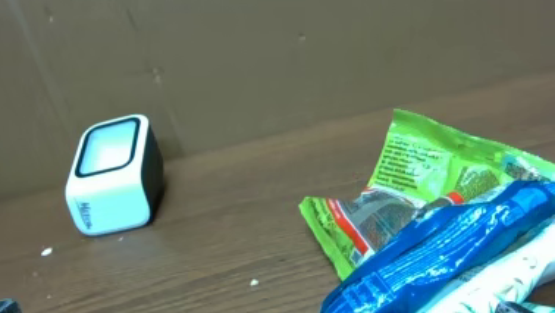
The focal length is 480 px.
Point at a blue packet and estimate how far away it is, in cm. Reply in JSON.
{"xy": [452, 241], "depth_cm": 28.7}
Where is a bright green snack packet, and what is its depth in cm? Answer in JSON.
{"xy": [442, 166], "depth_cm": 38.4}
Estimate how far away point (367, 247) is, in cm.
34.1
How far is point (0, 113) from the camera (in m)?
0.651
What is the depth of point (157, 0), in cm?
57.0
